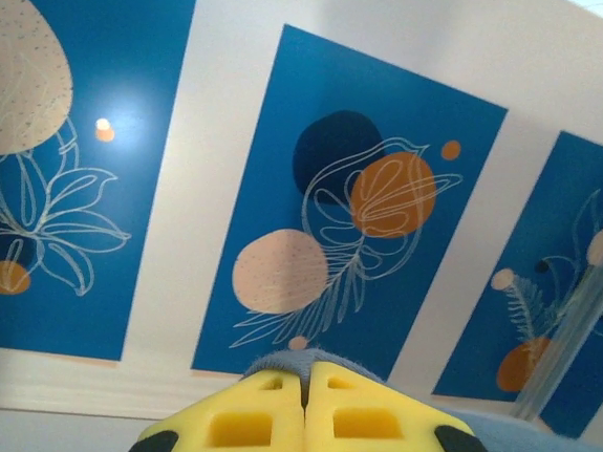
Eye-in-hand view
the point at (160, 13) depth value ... 55 cm
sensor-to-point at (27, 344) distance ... 68 cm
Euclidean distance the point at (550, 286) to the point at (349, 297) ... 46 cm
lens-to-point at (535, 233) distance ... 82 cm
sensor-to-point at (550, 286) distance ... 88 cm
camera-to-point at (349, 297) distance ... 78 cm
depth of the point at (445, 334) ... 87 cm
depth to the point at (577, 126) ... 76 cm
